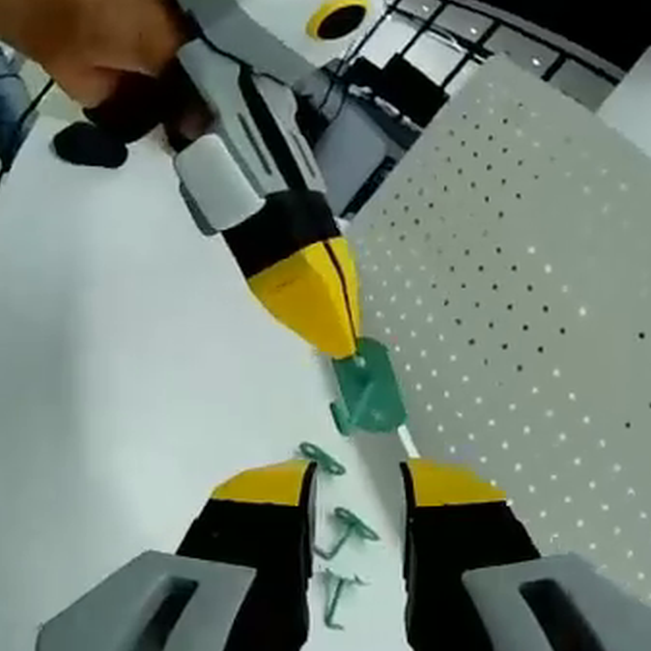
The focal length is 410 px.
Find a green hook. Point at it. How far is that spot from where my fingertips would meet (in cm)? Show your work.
Where the fingertips would meet: pixel (391, 439), depth ≈ 12.8 cm
Green hook: pixel (367, 387), depth ≈ 15.9 cm
Ahead = object depth - fingertip depth = 15.9 - 12.8 = 3.1 cm
Right of the fingertips ≈ -0.7 cm
Down from the fingertips ≈ -1.0 cm
Total distance = sqrt(ahead^2 + right^2 + down^2) = sqrt(3.1^2 + (-0.7)^2 + (-1.0)^2) = 3.3 cm
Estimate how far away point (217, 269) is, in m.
0.425
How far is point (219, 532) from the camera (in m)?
0.065
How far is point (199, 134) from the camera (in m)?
0.131
